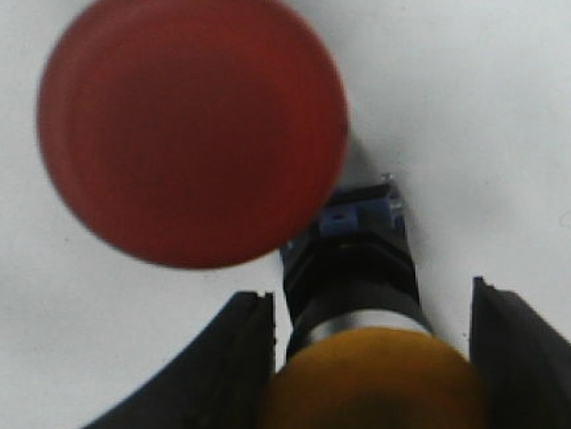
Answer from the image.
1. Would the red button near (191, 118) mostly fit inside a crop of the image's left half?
yes
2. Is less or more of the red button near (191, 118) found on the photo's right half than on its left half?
less
